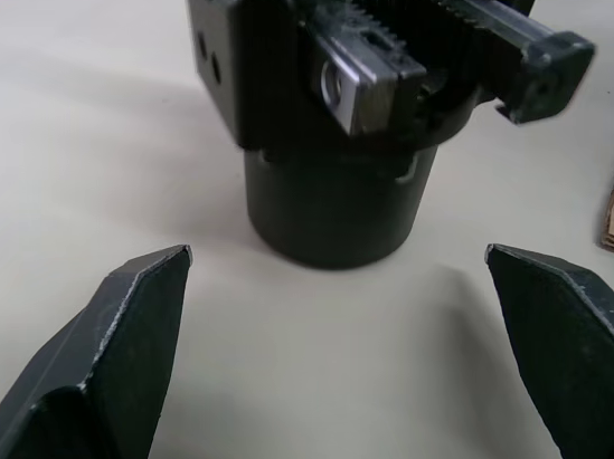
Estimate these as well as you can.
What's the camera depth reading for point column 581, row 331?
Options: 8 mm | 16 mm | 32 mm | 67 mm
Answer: 67 mm
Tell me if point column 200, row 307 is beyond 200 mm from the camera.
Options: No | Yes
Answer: No
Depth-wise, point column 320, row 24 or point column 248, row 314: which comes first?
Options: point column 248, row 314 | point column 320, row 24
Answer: point column 320, row 24
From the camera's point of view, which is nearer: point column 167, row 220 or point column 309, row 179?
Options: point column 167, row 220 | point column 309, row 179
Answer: point column 309, row 179
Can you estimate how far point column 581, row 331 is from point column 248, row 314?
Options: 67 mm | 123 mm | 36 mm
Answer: 67 mm
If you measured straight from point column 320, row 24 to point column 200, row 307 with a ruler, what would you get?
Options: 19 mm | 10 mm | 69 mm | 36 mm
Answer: 69 mm
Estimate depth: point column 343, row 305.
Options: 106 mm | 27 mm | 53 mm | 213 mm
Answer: 106 mm
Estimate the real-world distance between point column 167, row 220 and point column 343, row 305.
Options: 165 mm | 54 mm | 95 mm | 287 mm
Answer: 54 mm
